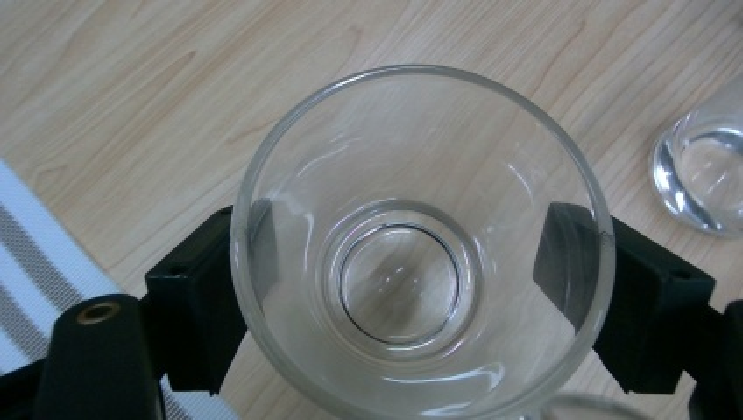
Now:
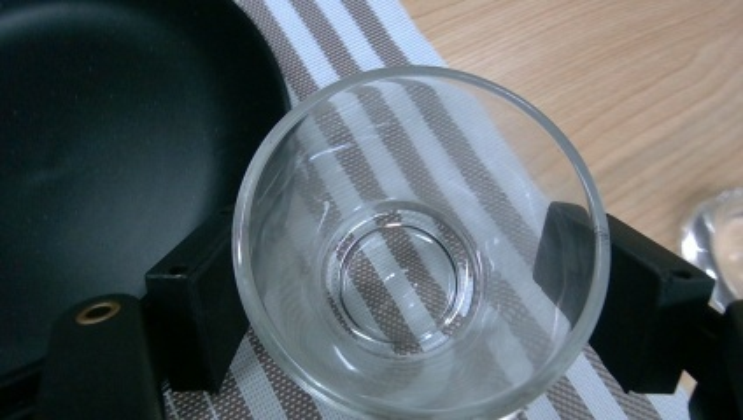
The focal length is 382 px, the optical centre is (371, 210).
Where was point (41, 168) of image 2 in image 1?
out of view
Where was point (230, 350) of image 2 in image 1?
on the gripper
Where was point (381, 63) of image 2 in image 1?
hidden
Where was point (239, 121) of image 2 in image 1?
out of view
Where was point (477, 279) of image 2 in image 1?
moved
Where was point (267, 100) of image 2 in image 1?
out of view
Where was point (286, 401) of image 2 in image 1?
out of view
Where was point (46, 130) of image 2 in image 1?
out of view
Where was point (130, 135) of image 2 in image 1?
out of view
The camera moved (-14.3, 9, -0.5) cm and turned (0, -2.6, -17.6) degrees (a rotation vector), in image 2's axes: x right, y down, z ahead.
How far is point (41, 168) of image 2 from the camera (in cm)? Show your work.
In image 1: out of view, so can't triangulate
Estimated depth ~ 16.0 cm
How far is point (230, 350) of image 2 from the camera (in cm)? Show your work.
In image 1: it moves with the camera, so can't triangulate
Estimated depth ~ 7.8 cm
